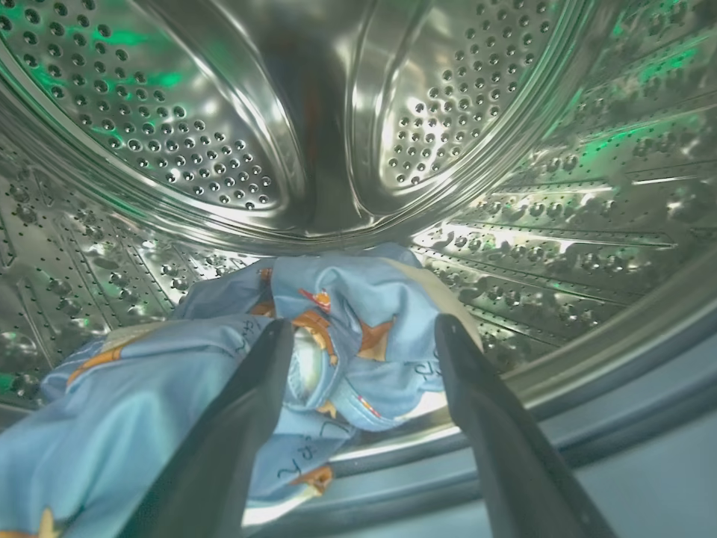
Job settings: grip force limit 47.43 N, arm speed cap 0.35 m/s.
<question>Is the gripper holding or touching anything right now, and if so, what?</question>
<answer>Possibly the blue patterned fabric</answer>
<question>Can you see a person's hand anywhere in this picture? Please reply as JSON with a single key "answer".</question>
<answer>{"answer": "no"}</answer>
<question>What's the distance from my viewpoint to the surface at x=311, y=158?</question>
<answer>~37.0 centimeters.</answer>
<question>Tell me the distance from the camera to the drum near x=194, y=112.</question>
<answer>~33.4 centimeters.</answer>
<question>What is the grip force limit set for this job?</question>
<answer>47.43 N</answer>
<question>Please estimate how far the drum near x=194, y=112 lies from the surface at x=495, y=469.</question>
<answer>~36.6 centimeters.</answer>
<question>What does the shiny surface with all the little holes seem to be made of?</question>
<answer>It seems to be made of polished metal, likely stainless steel.</answer>
<question>How far is the surface at x=131, y=66 from me, looking through this camera?</question>
<answer>~30.2 centimeters.</answer>
